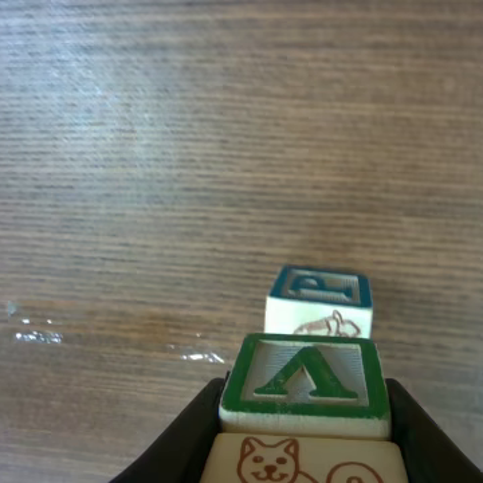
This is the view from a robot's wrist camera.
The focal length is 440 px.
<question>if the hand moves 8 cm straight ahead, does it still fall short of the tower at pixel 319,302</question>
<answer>nope</answer>
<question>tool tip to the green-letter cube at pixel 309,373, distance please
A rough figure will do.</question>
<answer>~1 cm</answer>
